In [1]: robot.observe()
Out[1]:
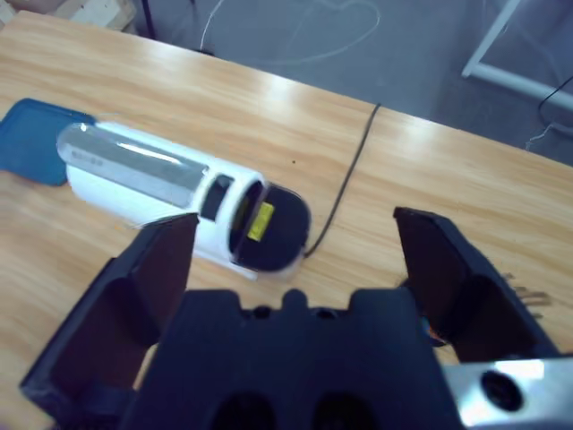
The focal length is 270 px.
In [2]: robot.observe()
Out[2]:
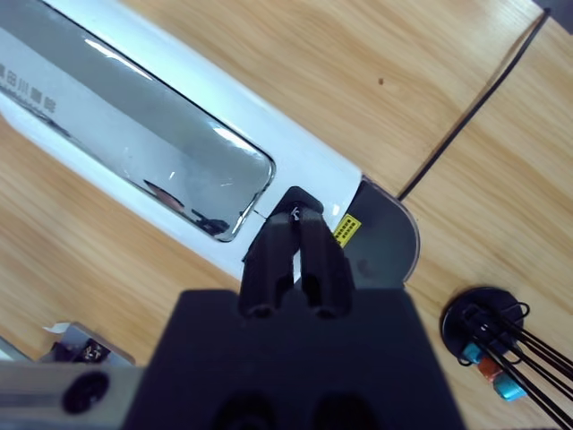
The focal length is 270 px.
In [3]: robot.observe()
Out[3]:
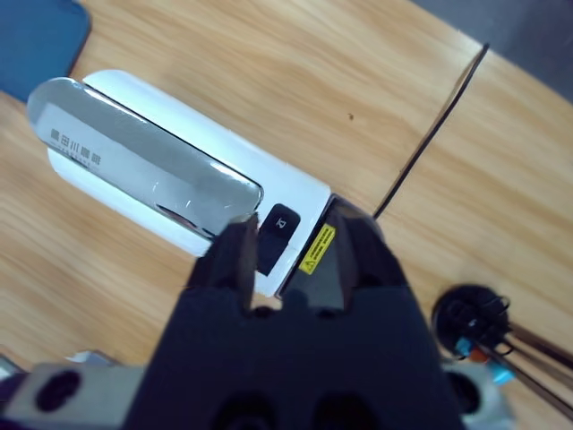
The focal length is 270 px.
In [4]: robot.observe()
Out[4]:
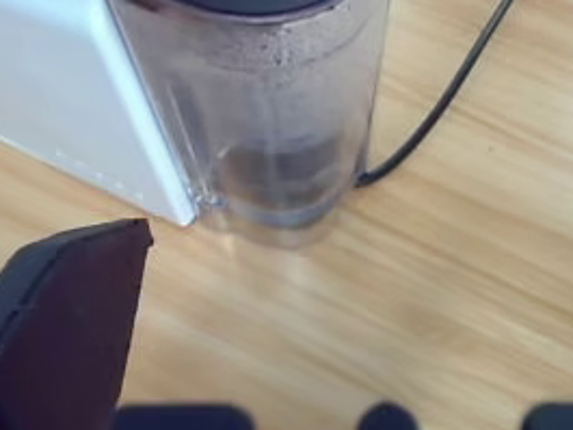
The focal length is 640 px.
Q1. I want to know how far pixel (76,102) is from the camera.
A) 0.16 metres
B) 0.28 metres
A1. B

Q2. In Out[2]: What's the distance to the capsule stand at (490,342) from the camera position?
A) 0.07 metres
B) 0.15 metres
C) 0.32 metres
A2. C

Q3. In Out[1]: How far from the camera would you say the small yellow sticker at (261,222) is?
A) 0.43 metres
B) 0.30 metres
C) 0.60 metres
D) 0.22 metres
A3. B

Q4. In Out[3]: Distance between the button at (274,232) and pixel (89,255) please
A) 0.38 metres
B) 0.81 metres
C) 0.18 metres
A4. A

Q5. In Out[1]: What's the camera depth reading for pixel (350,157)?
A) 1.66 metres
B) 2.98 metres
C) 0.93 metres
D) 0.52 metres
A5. D

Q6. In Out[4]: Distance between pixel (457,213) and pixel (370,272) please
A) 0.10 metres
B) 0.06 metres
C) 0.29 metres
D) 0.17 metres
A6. B

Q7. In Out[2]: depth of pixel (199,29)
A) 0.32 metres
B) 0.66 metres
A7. A

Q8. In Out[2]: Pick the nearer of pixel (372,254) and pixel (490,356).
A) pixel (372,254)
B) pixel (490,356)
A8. A

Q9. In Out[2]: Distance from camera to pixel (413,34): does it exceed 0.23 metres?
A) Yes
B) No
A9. A

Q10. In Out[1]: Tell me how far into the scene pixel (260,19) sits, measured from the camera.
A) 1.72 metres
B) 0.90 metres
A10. A

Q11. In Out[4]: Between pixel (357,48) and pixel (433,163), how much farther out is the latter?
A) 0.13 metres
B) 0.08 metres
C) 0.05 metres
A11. A

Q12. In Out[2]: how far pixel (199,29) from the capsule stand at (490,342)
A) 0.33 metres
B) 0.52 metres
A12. B

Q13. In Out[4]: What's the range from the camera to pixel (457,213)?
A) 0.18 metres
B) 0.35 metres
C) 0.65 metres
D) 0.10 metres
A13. B

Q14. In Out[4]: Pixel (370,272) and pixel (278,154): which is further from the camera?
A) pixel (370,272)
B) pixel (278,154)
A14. A

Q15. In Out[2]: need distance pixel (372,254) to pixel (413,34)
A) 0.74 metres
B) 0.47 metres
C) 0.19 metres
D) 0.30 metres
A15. D

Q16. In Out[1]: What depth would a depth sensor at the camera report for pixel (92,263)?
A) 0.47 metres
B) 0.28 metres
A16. A

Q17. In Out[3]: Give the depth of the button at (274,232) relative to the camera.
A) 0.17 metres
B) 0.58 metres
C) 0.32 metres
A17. A

